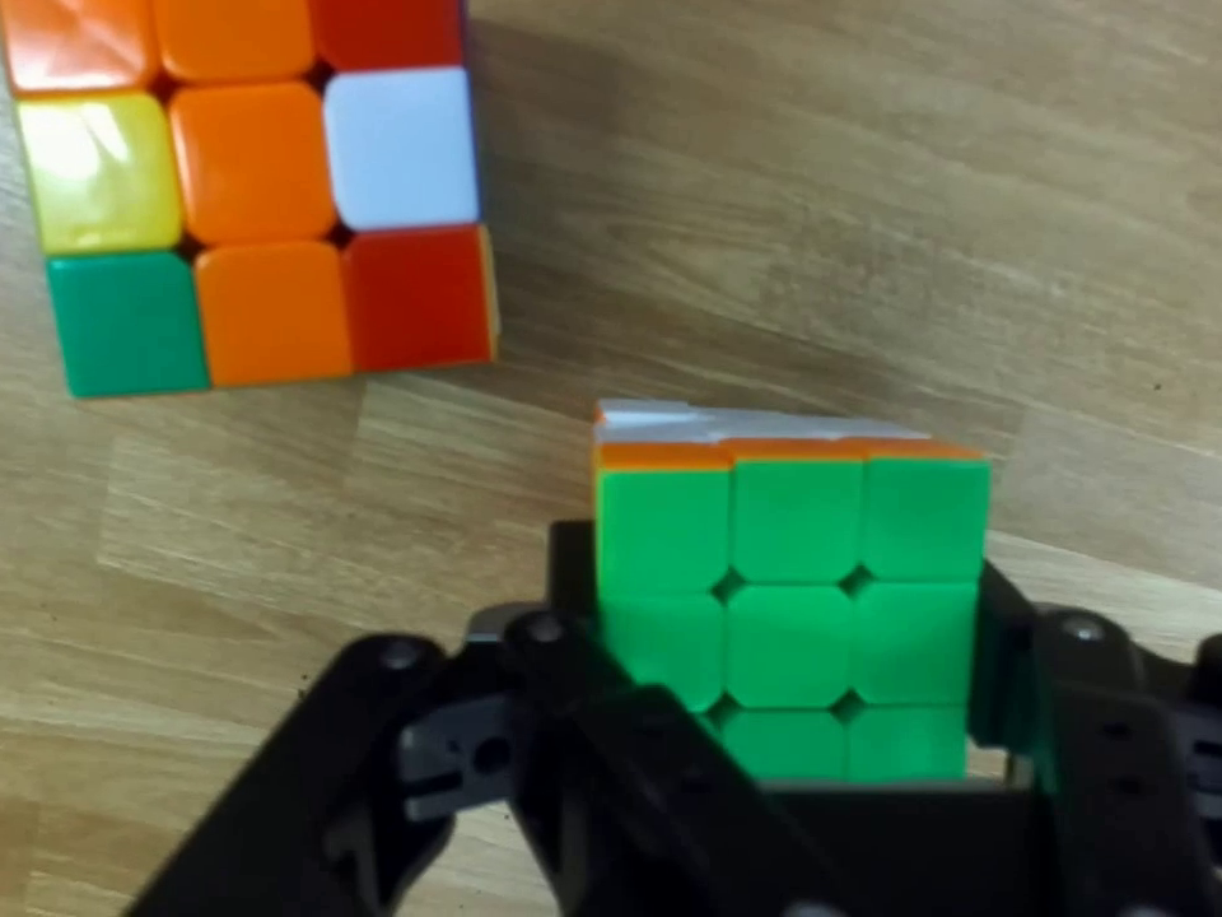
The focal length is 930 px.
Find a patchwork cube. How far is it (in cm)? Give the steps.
Pixel: (248, 148)
Edge pixels: (33, 202), (475, 156)
Size in pixels = sqrt((475 - 33)^2 + (202 - 156)^2) = 444 px
Actual size: about 5.4 cm
Distance from the camera = focal length * actual size / size in pixels = 930 * 5.4 / 444 = 11.3 cm
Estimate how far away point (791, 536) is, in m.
0.14
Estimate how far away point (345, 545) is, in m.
0.19
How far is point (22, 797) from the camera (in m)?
0.20
